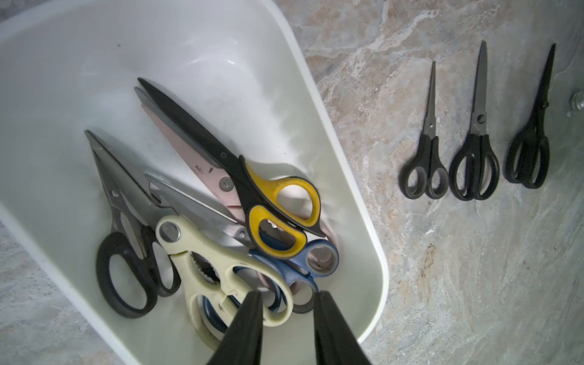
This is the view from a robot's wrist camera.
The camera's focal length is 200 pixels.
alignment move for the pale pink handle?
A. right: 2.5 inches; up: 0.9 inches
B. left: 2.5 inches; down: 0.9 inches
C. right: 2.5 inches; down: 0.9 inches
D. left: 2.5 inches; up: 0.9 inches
D
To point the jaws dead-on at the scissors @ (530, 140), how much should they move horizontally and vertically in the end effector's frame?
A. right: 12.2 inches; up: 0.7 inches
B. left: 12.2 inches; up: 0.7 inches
A
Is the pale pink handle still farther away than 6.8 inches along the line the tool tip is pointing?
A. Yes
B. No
B
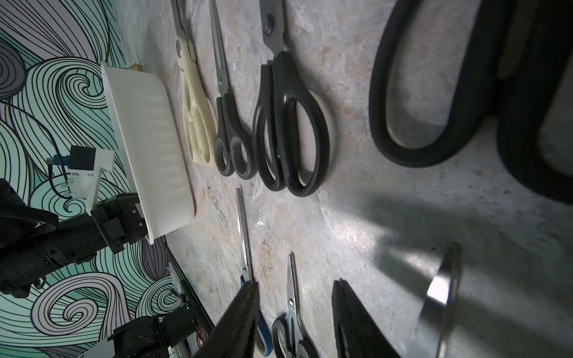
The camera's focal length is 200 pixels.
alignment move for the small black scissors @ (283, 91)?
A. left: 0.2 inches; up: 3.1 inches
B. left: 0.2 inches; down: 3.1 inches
A
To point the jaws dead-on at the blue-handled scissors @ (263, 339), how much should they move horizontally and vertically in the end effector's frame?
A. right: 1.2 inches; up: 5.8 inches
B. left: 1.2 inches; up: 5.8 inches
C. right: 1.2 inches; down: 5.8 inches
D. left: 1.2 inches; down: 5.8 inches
D
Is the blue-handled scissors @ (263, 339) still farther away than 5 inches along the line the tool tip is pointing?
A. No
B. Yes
A
